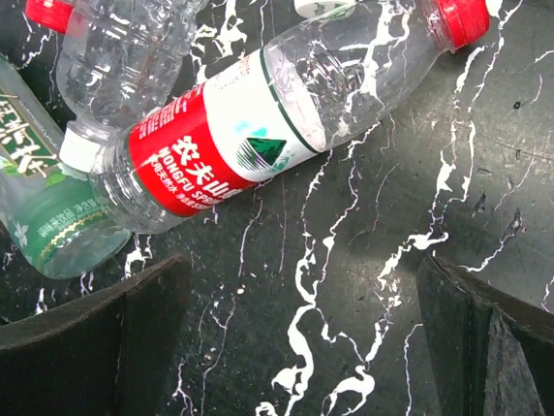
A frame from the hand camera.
Q: How far away does the red-label bottle @ (225, 135) sit from the point where this was shot?
A: 8.1 in
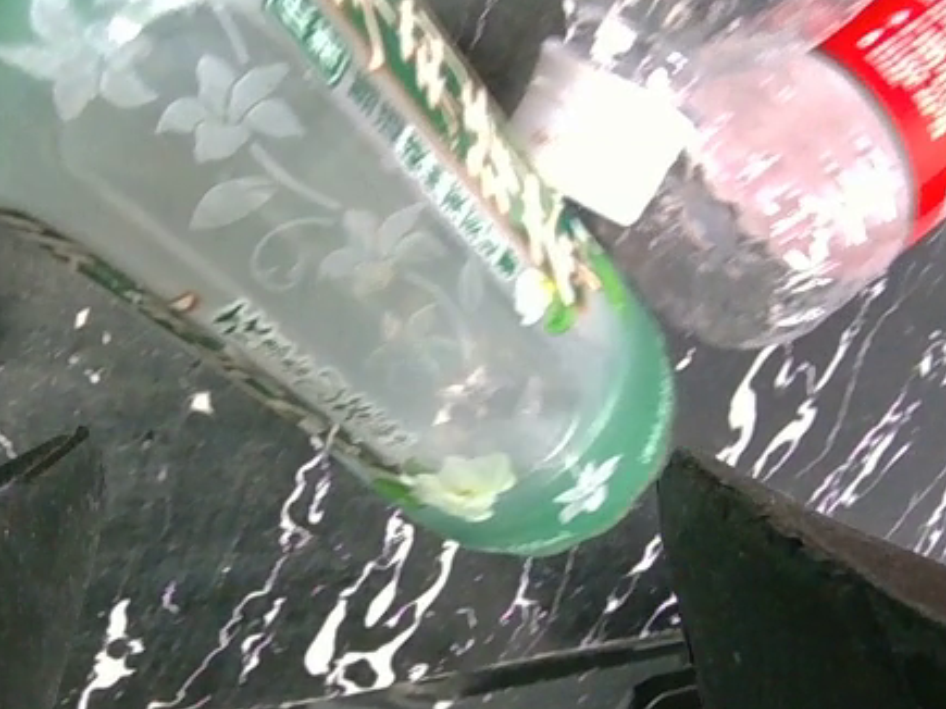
Q: How far away does the green bottle @ (203, 146) sit from the point where this was shot?
A: 3.9 in
